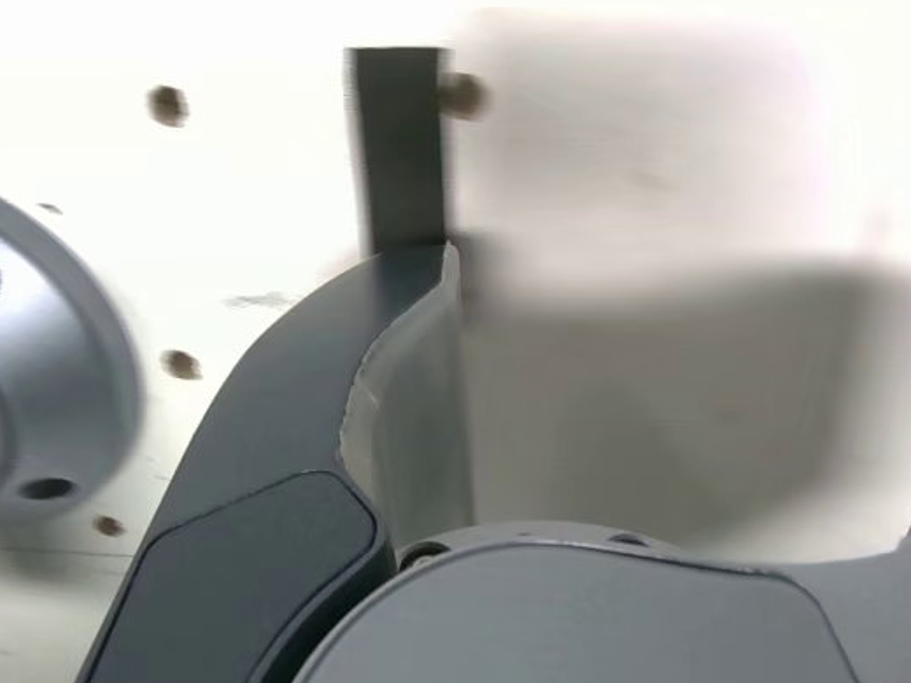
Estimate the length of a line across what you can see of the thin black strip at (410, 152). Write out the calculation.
True size ≈ 1.8 cm
Opposite edges: (360, 153), (443, 152)
Size in the image = √((443 - 360)² + (153 - 152)²) = 83 px
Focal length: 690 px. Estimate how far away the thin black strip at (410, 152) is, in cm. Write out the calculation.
Distance = focal length · true size / size in the image = 690 · 1.8 / 83 = 15.0 cm
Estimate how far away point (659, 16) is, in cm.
12.8
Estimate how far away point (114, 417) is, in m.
0.176
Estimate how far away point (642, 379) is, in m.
0.166
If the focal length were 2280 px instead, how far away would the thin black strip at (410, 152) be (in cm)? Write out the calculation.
Distance = focal length · true size / size in the image = 2280 · 1.8 / 83 = 49.4 cm
